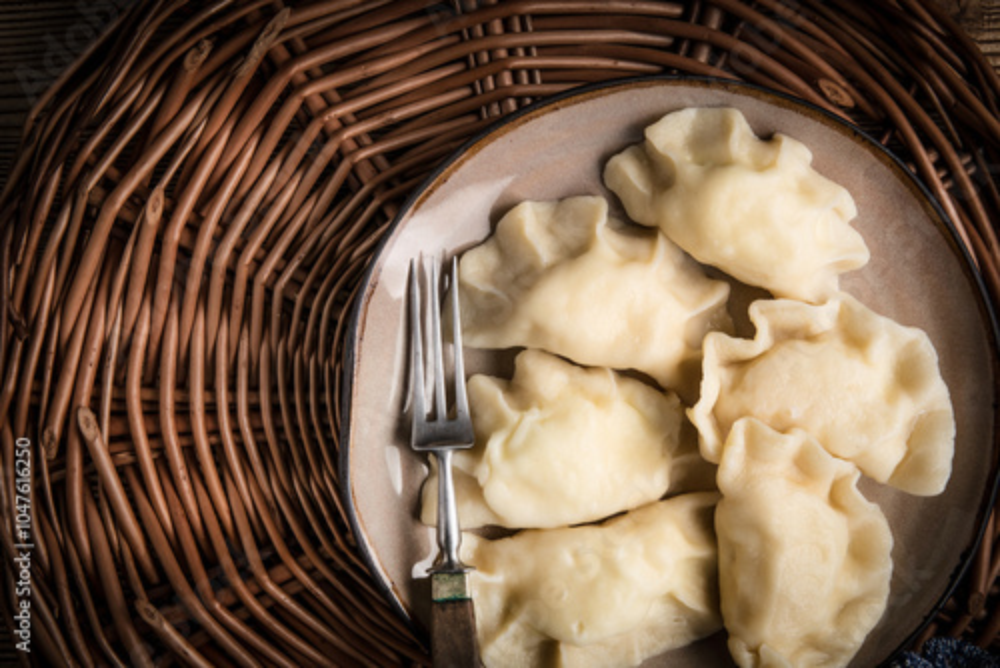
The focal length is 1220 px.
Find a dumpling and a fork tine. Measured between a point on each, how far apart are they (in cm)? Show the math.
Dumpling: at (589, 291), depth ≈ 39.6 cm
Fork tine: at (417, 349), depth ≈ 40.0 cm
Difference across the image ≈ 5.9 cm
Depth difference = 40.0 - 39.6 = 0.4 cm
Total distance = sqrt(difference across the image^2 + depth difference^2) = sqrt(5.9^2 + 0.4^2) = 5.9 cm
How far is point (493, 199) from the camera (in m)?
0.412
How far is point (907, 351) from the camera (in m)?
0.403
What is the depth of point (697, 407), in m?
0.398
